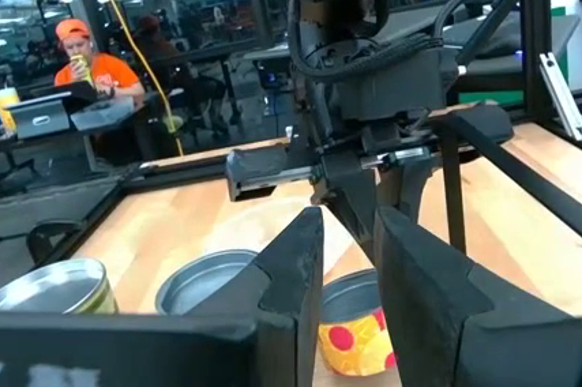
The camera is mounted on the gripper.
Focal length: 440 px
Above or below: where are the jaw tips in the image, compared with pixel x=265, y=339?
In the image, the jaw tips are above pixel x=265, y=339.
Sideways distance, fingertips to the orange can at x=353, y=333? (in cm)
Looks like 1.9cm to the right.
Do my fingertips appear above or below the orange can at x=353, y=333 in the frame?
The fingertips appear above the orange can at x=353, y=333 in the frame.
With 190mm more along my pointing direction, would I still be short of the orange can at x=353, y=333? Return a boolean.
False
